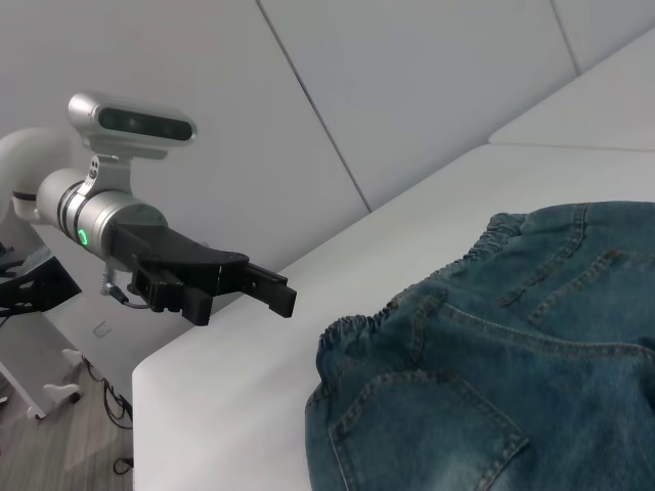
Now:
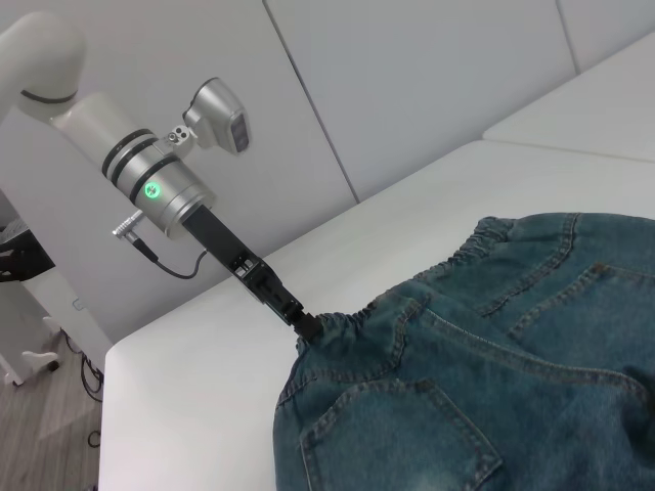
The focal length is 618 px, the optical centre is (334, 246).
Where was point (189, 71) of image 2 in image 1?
[201, 92]
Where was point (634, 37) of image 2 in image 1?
[631, 36]
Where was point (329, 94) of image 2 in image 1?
[336, 108]
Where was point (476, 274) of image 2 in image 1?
[491, 268]
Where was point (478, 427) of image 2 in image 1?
[503, 408]
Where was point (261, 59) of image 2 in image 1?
[269, 78]
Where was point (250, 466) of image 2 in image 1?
[281, 464]
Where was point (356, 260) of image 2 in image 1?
[372, 265]
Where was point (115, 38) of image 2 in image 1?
[129, 65]
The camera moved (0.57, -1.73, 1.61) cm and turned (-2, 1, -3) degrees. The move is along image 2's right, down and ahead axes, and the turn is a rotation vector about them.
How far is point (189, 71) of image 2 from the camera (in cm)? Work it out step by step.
Same point in image 1: (201, 92)
Lens distortion: small
With the camera's turn undone = (201, 92) rotated by (2, -1, 3) degrees = (197, 61)
Shift in y = 61 - 71 = -10 px
Pixels from centre = 61 - 246 = -185 px
Depth = (focal length × move down - pixels from centre × move ahead) / shift = (618 × (-1.73) - (-185) × 1.61) / (-10) = (-1069.14 - (-297.85)) / (-10) = -771.29 / (-10) = 77.1 cm
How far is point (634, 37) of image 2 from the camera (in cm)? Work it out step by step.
Same point in image 1: (631, 36)
Lens distortion: small
With the camera's turn undone = (631, 36) rotated by (2, -1, 3) degrees = (632, 29)
Shift in y = 29 - 37 = -8 px, too small to triangulate
Depth by eye ≈ 95.6 cm
